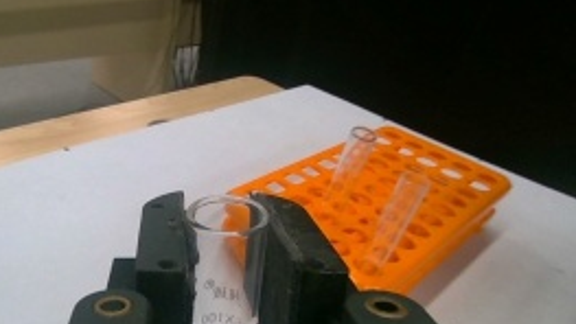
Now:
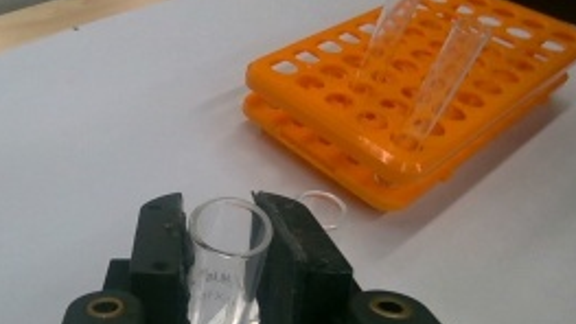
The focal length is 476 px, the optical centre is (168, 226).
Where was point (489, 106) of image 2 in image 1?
[434, 236]
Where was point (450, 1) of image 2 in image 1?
[393, 143]
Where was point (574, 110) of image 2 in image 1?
[503, 239]
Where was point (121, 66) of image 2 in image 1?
[108, 185]
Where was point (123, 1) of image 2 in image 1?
[109, 124]
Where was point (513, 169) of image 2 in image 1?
[459, 291]
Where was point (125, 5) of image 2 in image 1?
[111, 128]
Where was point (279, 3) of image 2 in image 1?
[248, 134]
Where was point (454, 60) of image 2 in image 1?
[403, 203]
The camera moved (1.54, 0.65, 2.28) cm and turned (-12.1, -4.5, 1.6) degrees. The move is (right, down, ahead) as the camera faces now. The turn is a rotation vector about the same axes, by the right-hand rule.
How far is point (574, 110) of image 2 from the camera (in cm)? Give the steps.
Match in image 1: (503, 239)
Lens distortion: too large to triangulate
Depth ~ 35.9 cm
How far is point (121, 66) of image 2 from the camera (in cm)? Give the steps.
Match in image 1: (108, 185)
Lens distortion: small
Without the rotation = (108, 185) rotated by (12.1, 4.5, -1.6) degrees = (142, 82)
Shift in x = 142 - 121 = 21 px
Pixels from centre = 142 - 168 = -26 px
Depth = (focal length * move right - pixels from centre * move ahead) / shift = (476 * 1.54 - (-26) * 2.28) / 21 = (733.04 - (-59.28)) / 21 = 792.32 / 21 = 37.7 cm
